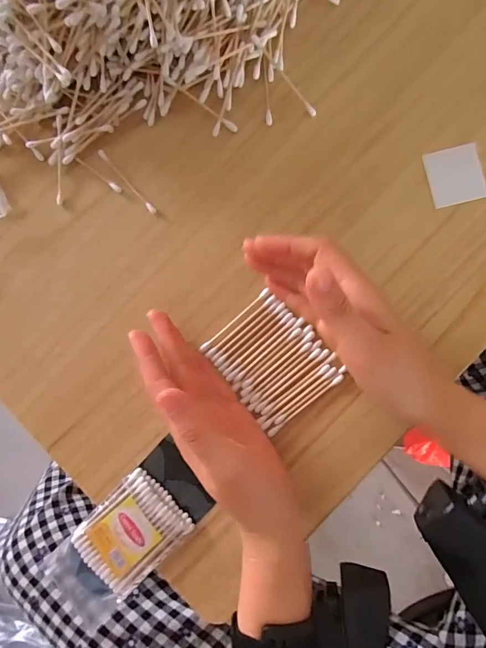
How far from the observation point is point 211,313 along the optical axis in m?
0.318

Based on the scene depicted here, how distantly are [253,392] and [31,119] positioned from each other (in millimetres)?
287

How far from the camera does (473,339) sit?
0.971 ft

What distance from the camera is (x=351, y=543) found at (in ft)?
2.629

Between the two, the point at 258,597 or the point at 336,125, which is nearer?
the point at 258,597

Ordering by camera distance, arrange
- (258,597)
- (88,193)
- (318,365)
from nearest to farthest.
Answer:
(258,597), (318,365), (88,193)

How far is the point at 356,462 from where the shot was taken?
296 millimetres

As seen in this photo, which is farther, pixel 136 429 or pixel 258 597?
pixel 136 429

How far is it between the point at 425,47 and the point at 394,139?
0.252ft

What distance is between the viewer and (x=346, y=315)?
0.731 ft

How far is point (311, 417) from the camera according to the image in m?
0.303

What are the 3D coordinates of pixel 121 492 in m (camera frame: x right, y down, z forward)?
(-0.092, 0.127, 0.308)

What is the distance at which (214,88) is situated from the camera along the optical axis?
316 mm

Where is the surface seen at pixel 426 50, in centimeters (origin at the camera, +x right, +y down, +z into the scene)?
(14.2, -21.1, 31.4)

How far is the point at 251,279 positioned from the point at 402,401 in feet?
0.459

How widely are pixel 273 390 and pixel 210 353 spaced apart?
0.183 ft

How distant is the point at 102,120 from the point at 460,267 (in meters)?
0.302

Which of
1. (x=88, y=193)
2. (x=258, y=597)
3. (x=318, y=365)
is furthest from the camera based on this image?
(x=88, y=193)

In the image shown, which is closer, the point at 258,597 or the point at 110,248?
the point at 258,597

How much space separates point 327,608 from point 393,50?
39.6 centimetres

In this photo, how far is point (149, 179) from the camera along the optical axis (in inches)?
12.91

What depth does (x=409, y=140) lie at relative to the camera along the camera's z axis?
1.012 feet

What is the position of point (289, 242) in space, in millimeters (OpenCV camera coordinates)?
(29, -51, 255)
